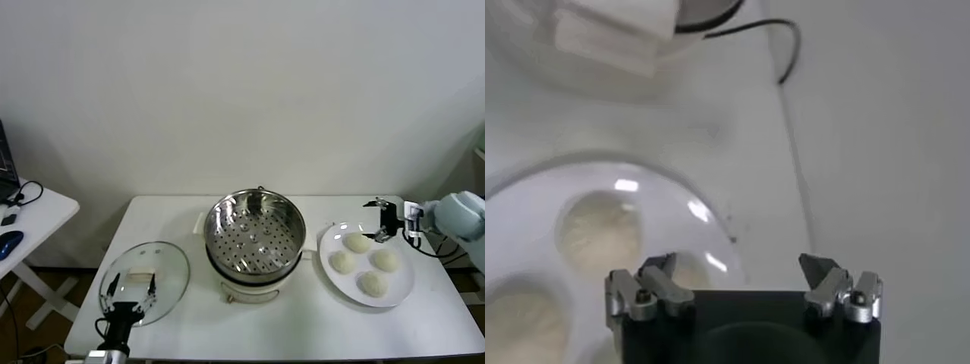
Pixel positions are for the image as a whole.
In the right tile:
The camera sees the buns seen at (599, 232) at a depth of 34.2 cm.
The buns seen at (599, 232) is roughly 8.2 cm across.
